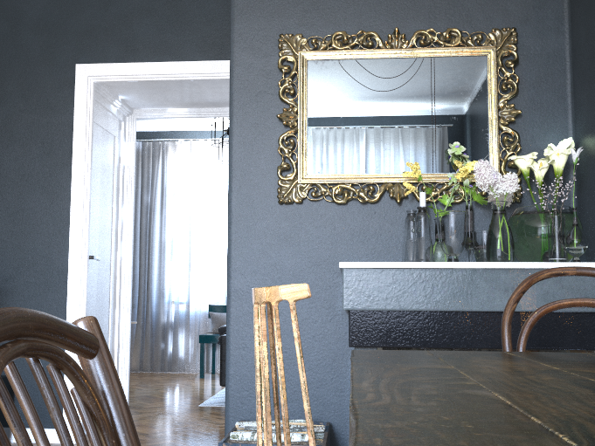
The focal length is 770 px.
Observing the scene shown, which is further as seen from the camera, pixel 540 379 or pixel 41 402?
pixel 41 402

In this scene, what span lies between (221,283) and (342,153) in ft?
19.3

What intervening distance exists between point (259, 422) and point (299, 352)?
0.17 metres

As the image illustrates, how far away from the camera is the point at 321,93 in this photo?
3439 mm

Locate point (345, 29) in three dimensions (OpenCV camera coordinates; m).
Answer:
(0.22, -0.87, 3.48)

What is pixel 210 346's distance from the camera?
9031 millimetres

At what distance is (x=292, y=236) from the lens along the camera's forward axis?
340cm

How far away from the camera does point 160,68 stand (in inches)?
184

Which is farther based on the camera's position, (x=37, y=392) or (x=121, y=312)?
(x=121, y=312)

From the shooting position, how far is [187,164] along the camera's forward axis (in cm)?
934

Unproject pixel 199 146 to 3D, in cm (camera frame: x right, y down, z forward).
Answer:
(-118, -92, 928)

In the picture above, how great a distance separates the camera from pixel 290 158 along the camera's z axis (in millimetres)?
3404

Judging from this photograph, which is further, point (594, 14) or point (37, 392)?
point (37, 392)

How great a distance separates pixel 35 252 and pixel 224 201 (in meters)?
4.66

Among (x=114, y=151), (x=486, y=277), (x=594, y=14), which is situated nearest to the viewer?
(x=486, y=277)

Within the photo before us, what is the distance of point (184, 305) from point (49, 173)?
466 cm

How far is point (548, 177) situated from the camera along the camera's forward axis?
335 centimetres

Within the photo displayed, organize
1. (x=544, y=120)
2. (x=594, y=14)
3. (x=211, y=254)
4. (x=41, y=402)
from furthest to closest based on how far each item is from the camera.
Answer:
(x=211, y=254) > (x=41, y=402) > (x=544, y=120) > (x=594, y=14)

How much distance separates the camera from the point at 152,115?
5.65m

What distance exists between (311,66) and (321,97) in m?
0.15

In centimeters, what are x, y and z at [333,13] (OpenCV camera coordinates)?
(16, -95, 350)

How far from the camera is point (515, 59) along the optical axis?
3.38 metres

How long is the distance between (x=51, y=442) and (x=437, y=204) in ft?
8.83
